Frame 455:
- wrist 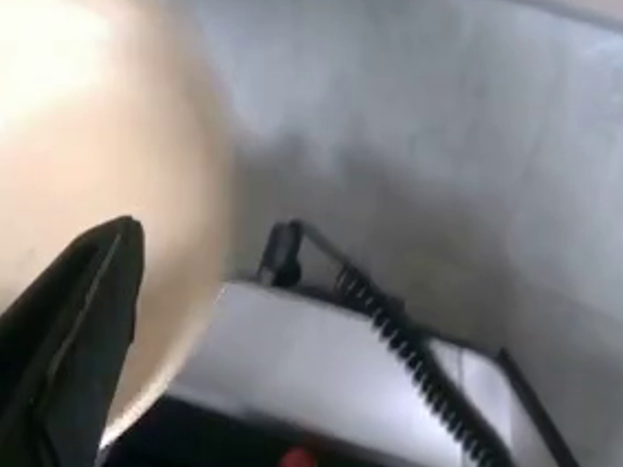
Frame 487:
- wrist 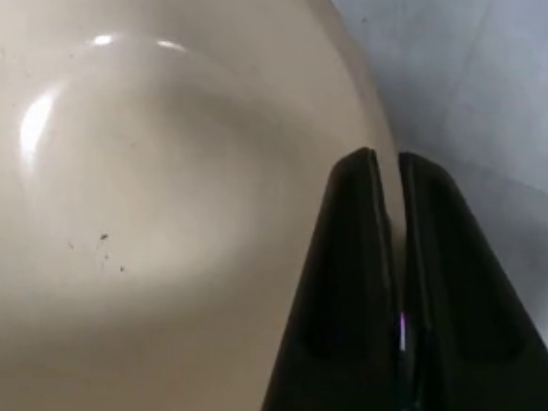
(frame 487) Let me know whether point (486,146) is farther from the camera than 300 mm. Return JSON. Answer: {"answer": true}
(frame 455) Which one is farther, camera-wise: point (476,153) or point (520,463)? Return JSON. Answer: {"answer": "point (476,153)"}
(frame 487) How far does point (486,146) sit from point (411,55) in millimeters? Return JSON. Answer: {"answer_mm": 128}
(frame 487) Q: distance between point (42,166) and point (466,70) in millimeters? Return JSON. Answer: {"answer_mm": 559}
